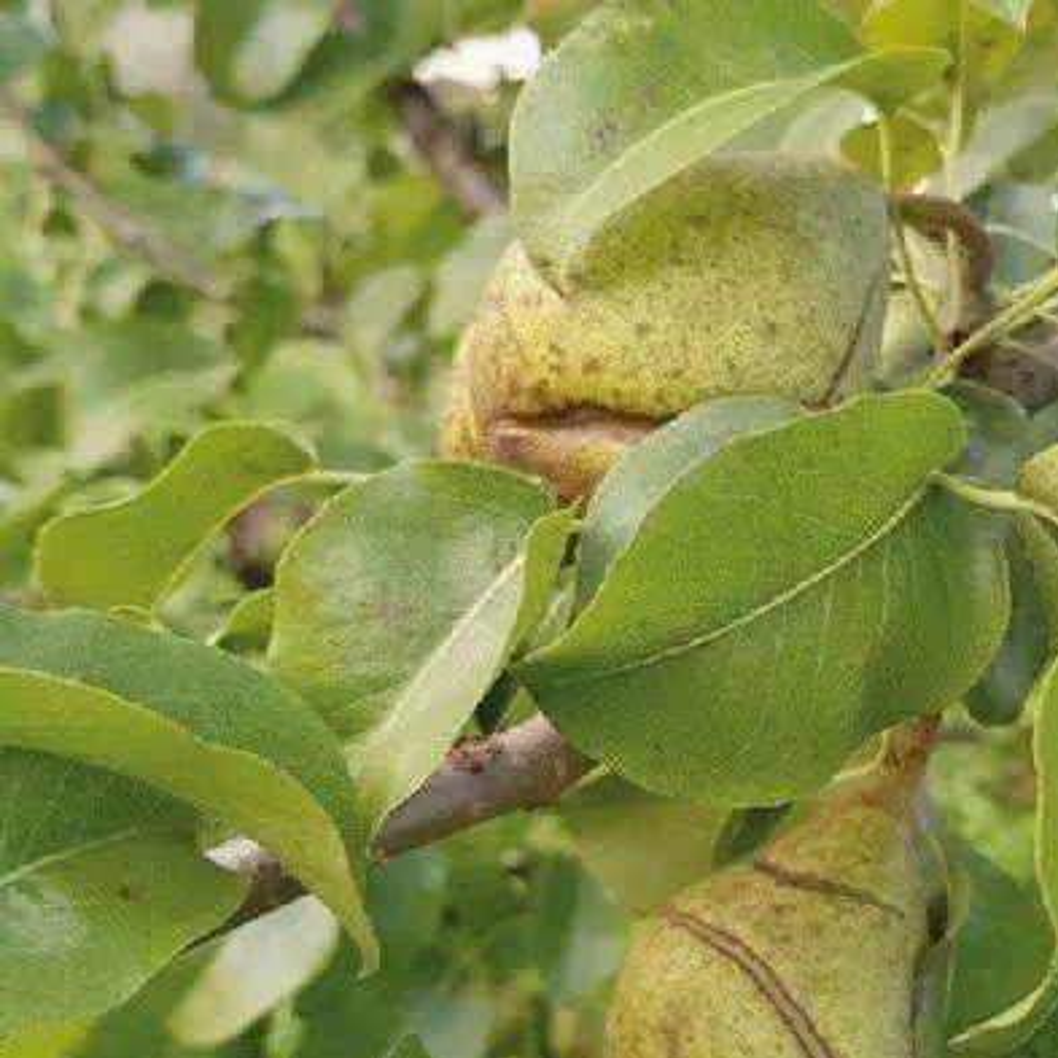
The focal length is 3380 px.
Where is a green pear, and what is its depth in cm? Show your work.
Position in the image: (677, 316)
Edges: (440, 434), (887, 219)
Apparent size = √((887 − 440)² + (434 − 219)²) = 496 px
True size ≈ 7.0 cm
Depth = focal length × true size / apparent size = 3380 × 7.0 / 496 = 47.7 cm
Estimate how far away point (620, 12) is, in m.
0.47
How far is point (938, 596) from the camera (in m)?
0.46
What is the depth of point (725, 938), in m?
0.50
